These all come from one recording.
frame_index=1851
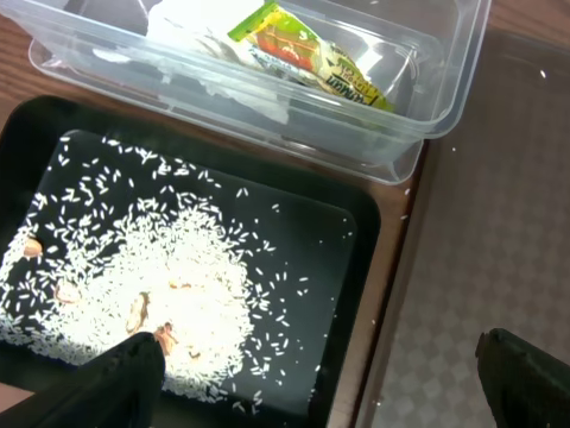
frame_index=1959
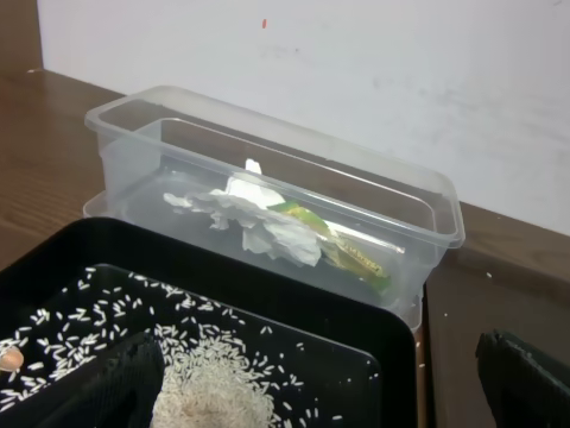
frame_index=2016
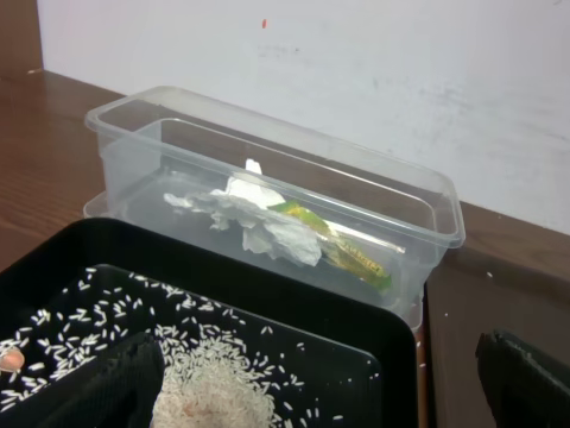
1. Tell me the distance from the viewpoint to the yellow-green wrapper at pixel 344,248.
Maybe 307 millimetres.
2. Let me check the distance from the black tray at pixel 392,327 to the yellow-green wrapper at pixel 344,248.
Roughly 71 millimetres.
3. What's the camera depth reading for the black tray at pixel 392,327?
That's 291 millimetres.
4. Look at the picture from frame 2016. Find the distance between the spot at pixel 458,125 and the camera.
The spot at pixel 458,125 sits about 549 millimetres away.
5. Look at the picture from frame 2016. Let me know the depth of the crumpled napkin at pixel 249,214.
Roughly 321 millimetres from the viewpoint.
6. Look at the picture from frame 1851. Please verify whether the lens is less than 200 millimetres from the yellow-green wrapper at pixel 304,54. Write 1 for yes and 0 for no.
0
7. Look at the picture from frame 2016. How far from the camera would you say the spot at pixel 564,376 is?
I'd estimate 63 millimetres.
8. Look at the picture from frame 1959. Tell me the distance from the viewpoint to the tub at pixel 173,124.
About 443 millimetres.
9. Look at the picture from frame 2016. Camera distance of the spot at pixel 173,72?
About 634 millimetres from the camera.
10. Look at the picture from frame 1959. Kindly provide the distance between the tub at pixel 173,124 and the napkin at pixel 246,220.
I get 182 millimetres.
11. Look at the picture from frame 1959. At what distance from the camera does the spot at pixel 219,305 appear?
Estimated at 318 millimetres.
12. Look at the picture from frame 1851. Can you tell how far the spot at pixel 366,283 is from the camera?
Depth: 294 millimetres.
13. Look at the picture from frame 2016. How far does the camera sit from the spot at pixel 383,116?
It's about 573 millimetres away.
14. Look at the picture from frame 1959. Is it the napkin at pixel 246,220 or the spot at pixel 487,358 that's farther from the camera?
That's the napkin at pixel 246,220.
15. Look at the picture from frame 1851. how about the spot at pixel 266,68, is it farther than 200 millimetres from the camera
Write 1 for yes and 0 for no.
1
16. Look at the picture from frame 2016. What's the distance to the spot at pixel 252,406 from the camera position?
Approximately 252 millimetres.
